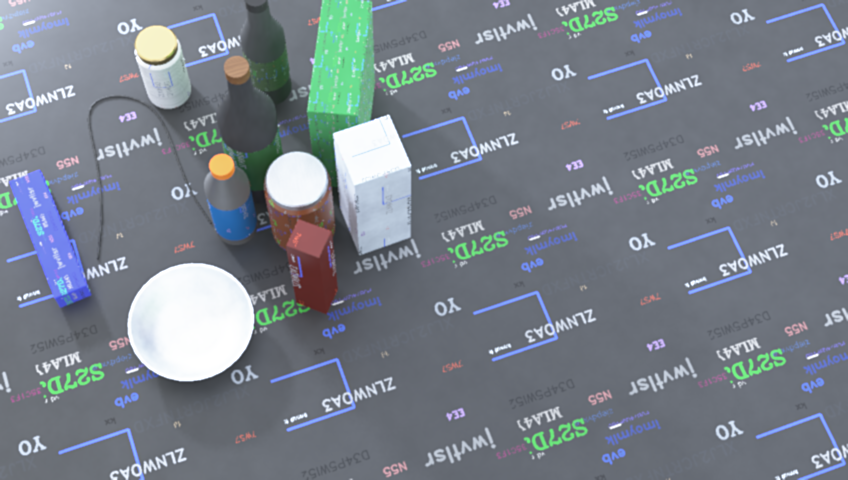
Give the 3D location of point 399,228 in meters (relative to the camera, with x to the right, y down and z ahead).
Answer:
(-0.033, -0.015, 1.966)

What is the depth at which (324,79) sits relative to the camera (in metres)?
1.865

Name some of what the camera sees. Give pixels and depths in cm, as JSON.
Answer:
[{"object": "box", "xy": [341, 76], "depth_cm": 186.7}]

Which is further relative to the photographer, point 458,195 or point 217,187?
point 458,195

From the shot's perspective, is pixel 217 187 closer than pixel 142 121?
Yes

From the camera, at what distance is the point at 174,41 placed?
1.977 metres

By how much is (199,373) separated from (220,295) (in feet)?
0.373

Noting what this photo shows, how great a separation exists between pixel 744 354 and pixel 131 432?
2.645 feet

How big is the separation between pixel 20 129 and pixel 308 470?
645mm

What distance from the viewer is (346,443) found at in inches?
74.32

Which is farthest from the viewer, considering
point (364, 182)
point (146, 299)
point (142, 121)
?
point (142, 121)

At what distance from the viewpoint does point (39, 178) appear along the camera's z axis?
1999 mm

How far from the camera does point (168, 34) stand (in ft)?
6.500

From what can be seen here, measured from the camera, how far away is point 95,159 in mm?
2047

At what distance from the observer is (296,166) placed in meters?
1.878

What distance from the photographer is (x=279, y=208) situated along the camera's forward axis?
187.3cm

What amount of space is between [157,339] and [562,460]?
0.551 metres

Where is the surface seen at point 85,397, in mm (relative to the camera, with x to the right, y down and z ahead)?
(-439, 204, 1909)
